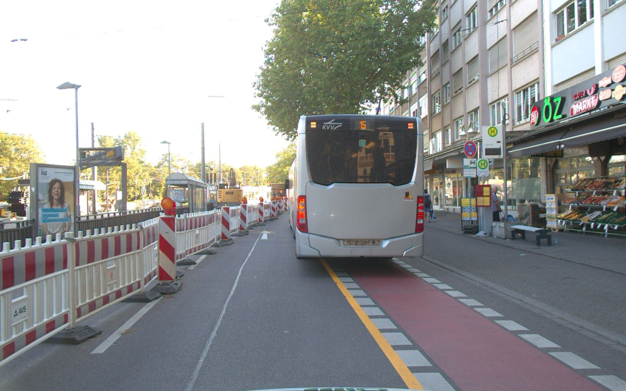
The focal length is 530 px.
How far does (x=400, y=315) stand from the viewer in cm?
699

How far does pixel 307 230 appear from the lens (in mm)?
9858

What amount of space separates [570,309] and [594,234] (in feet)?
36.2

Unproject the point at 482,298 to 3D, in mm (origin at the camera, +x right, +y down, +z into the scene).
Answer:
(2510, 1548, 8061)

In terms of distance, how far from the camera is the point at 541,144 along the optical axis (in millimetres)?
17462

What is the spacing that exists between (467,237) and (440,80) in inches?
852

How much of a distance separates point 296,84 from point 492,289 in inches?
1084

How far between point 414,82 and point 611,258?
37.5 m

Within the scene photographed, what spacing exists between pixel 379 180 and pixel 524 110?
17334mm

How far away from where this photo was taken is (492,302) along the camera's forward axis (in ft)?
25.3

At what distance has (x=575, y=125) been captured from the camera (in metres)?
16.0

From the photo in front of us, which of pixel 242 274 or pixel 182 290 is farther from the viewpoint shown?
pixel 242 274

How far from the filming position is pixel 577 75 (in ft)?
64.1

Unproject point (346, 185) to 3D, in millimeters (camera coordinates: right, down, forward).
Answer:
(535, -113, 9832)

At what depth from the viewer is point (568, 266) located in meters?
11.0

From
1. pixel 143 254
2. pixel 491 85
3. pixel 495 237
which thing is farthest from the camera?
pixel 491 85

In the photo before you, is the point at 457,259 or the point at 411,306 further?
the point at 457,259

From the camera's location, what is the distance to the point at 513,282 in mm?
9269

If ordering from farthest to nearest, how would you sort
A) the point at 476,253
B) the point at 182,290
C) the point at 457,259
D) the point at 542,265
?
the point at 476,253, the point at 457,259, the point at 542,265, the point at 182,290

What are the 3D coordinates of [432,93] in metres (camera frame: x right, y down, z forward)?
(8.82, -7.27, 40.55)

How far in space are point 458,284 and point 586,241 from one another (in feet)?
25.0

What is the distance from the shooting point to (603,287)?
8.65 m

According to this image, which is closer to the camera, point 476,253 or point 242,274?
point 242,274
